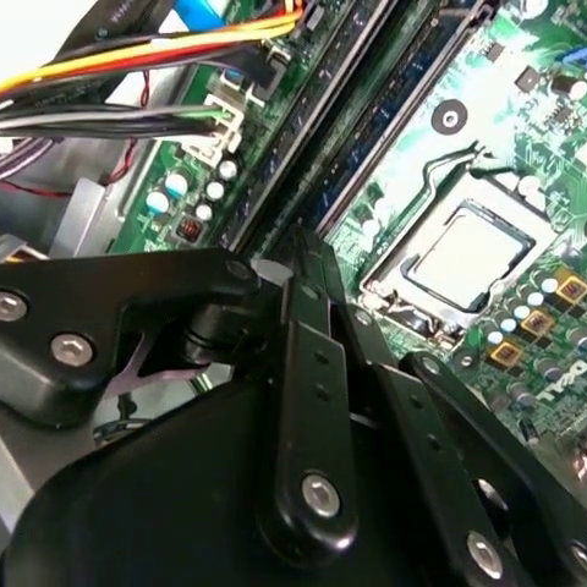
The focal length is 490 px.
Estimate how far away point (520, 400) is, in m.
0.219
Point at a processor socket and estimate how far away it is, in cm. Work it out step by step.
Location: (478, 237)
Edge pixels: (400, 325), (516, 190)
Size in pixels = √((516 − 400)² + (325 − 190)²) = 178 px
Physical size ≈ 6.7 cm
Distance from the camera = focal length × physical size ÷ size in pixels = 490 × 6.7 ÷ 178 = 18.4 cm
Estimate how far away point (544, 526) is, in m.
0.084
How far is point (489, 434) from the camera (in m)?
0.104
